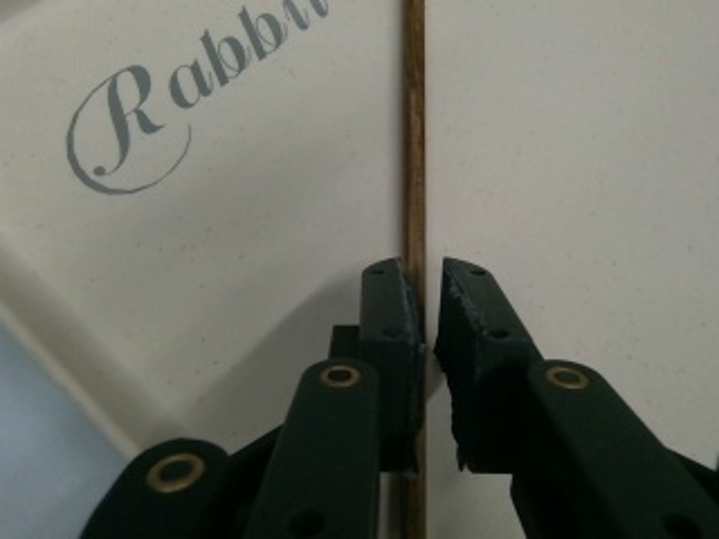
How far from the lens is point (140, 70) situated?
0.438 ft

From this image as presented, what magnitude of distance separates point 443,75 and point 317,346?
0.088m

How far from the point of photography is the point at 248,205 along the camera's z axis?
0.404 feet

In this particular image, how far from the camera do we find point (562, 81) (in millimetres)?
147

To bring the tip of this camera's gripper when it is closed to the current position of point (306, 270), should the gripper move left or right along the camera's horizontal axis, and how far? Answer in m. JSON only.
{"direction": "left", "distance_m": 0.027}

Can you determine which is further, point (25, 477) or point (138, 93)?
point (138, 93)

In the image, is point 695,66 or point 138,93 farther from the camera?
point 695,66

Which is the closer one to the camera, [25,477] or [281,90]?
[25,477]

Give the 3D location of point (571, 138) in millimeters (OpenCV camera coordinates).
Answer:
(62, -38, 140)

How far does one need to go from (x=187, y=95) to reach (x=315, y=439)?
0.353 feet

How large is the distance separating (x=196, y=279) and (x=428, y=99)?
3.17 inches

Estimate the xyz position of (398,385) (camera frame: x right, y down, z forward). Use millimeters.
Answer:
(6, 18, 76)

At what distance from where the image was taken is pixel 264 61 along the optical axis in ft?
0.454

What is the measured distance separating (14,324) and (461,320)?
88mm

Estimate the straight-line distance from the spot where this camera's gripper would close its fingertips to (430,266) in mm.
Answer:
9

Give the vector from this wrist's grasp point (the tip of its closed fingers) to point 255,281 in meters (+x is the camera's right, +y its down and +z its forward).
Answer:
(-0.039, -0.005, 0.004)

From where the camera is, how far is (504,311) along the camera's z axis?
3.18 inches

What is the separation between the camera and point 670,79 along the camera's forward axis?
0.497 ft

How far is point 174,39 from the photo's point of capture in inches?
5.43

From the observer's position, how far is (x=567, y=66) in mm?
149

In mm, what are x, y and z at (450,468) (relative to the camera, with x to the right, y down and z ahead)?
(20, 44, 106)

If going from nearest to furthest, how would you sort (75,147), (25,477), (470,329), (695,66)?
(470,329), (25,477), (75,147), (695,66)

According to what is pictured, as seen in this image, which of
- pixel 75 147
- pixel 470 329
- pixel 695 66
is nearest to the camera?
pixel 470 329

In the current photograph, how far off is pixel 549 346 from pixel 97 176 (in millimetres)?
119

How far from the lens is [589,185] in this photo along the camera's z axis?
135 millimetres

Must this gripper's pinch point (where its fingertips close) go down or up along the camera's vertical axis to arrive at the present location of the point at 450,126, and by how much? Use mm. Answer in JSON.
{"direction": "up", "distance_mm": 48}

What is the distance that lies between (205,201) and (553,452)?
0.097 m
